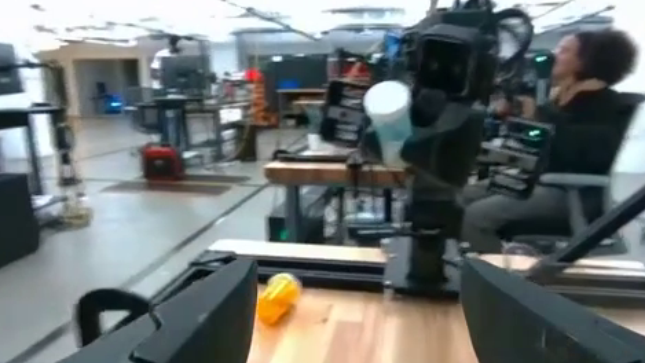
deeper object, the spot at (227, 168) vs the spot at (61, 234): The spot at (227, 168).
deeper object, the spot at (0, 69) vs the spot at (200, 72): The spot at (200, 72).
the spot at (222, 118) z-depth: 5.31 m.
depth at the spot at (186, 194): 4.70 m.
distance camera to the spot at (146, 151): 5.12 m.
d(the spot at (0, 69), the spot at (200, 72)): 2.01 m.
